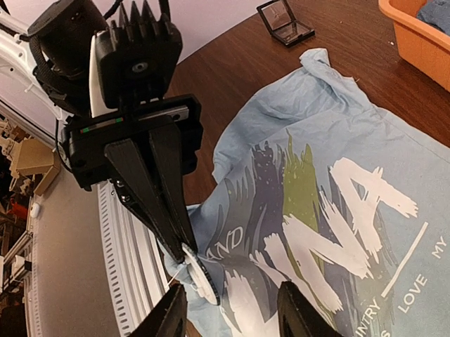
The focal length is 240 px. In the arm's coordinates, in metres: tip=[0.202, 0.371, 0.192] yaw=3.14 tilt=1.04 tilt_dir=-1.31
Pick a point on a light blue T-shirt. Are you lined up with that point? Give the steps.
Light blue T-shirt: at (328, 200)
Going straight down, the gripper lands at: (300, 296)
Offset right in the picture ≈ 0.048 m
Offset up in the picture ≈ 0.105 m
Picture right, in the arm's axes = (cos(yaw), sin(yaw)) = (cos(3.14), sin(3.14)) = (-1.000, 0.002)
Picture up, in the arm's axes = (-sin(yaw), cos(yaw)) = (-0.002, -1.000)
Move = offset right × picture right + offset up × picture up = 0.048 × (-1.000, 0.002) + 0.105 × (-0.002, -1.000) = (-0.048, -0.105) m
Goal = tip + move = (0.202, 0.371) + (-0.048, -0.105) = (0.154, 0.266) m
Length of the move = √((-0.048)² + (-0.105)²) = 0.115 m
Lined up (within 0.02 m)? 0.115 ≥ 0.02, so no
